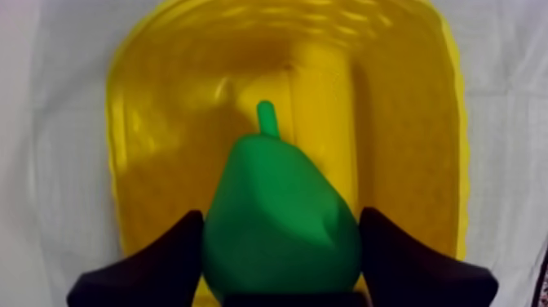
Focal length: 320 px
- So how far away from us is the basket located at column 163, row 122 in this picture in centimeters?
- I'd say 21.2 cm.
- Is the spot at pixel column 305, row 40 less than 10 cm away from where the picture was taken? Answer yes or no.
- no
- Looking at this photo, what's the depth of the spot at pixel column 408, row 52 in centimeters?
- Its depth is about 16.5 cm.
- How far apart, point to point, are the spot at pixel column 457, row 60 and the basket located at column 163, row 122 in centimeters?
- Around 18.8 cm.
